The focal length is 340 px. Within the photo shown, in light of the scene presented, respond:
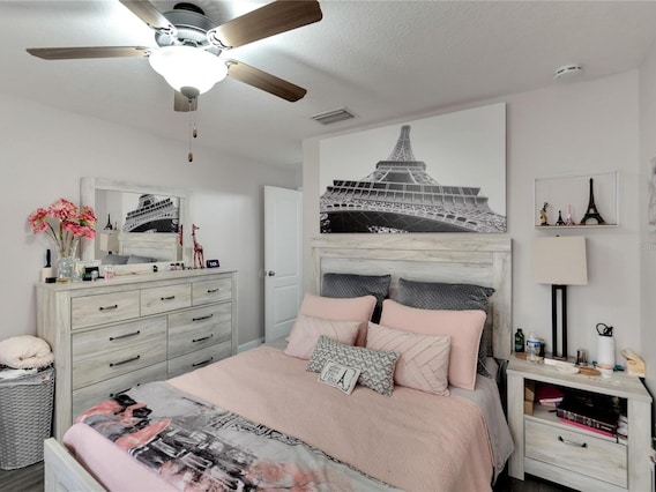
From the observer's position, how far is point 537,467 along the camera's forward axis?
208 centimetres

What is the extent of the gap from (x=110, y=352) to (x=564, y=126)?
360 centimetres

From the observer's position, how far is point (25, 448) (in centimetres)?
214

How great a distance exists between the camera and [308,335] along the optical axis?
2.38 m

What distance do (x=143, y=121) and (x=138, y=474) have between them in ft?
8.79

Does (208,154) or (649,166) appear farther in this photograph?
(208,154)

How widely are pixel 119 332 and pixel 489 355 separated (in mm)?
2765

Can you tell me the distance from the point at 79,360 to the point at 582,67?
375cm

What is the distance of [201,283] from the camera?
3.17 metres

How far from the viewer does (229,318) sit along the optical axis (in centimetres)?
344

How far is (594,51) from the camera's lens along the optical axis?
6.28 feet

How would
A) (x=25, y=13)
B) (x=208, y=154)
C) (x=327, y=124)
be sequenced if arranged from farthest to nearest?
(x=208, y=154), (x=327, y=124), (x=25, y=13)

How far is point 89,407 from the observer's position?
236 centimetres

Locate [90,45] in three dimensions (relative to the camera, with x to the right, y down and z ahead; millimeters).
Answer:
(-1234, -1040, 1700)

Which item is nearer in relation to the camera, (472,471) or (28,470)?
(472,471)

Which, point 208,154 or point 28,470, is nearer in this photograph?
point 28,470

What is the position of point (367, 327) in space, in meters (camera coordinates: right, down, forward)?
(0.27, 0.57, 2.37)

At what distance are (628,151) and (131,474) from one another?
311 centimetres

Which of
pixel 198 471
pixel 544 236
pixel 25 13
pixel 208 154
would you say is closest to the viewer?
pixel 198 471

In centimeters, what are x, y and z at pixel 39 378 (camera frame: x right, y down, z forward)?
(-191, 87, 215)

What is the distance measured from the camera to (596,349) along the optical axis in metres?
2.25

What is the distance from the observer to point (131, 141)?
3.02m

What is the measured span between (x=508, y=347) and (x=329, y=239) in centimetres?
167
